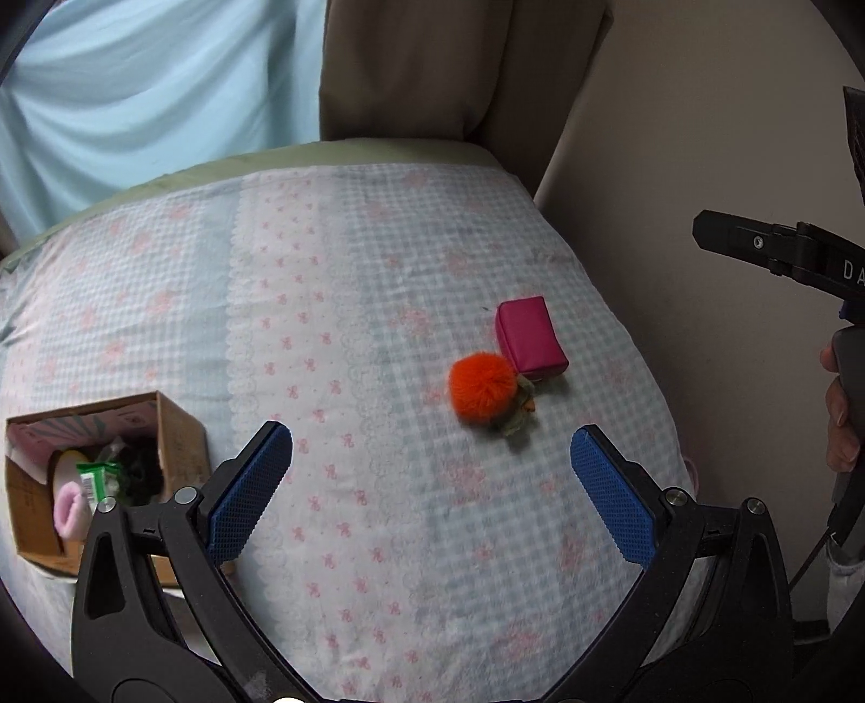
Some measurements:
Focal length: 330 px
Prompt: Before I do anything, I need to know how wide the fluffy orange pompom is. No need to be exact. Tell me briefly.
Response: Somewhere near 7 cm.

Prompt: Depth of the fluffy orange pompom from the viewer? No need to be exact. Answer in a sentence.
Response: The depth is 32 cm.

